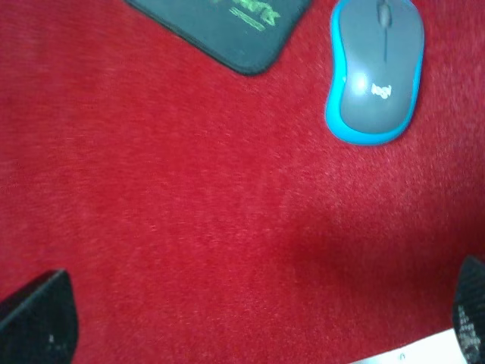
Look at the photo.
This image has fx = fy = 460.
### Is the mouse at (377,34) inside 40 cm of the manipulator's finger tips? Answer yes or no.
yes

